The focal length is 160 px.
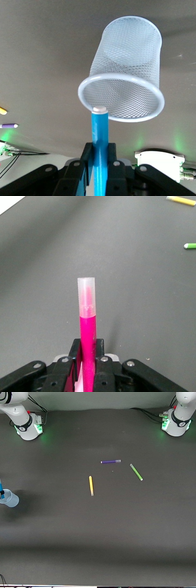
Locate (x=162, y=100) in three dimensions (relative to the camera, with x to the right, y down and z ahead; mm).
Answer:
(60, 2, 142)

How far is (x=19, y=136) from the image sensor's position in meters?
0.86

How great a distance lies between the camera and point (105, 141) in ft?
0.48

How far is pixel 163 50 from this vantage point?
0.696ft

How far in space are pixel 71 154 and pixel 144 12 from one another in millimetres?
949

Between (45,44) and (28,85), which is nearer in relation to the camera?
(45,44)

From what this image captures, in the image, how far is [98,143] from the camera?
0.15m

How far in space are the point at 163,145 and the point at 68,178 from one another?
49.6 centimetres

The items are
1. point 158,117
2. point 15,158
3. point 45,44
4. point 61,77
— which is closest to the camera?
point 45,44

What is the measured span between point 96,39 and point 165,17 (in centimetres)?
9.4

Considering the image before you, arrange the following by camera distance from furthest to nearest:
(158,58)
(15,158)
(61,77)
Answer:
1. (15,158)
2. (61,77)
3. (158,58)

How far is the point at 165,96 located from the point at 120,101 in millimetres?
130

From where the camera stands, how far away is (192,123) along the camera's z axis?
35.9cm

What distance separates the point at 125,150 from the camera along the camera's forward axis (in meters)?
0.67

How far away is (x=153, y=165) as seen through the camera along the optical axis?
0.53 meters

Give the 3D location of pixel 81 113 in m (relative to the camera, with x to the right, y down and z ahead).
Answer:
(-0.044, 0.041, 0.440)

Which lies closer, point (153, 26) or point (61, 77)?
point (153, 26)

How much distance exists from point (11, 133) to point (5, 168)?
55.7 cm

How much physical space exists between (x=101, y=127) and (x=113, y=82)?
0.10m

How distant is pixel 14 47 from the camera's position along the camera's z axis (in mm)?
274

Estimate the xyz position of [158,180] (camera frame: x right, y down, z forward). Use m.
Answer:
(0.037, 0.051, 0.095)

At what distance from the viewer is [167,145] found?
20.40 inches

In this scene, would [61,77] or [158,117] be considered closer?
[61,77]
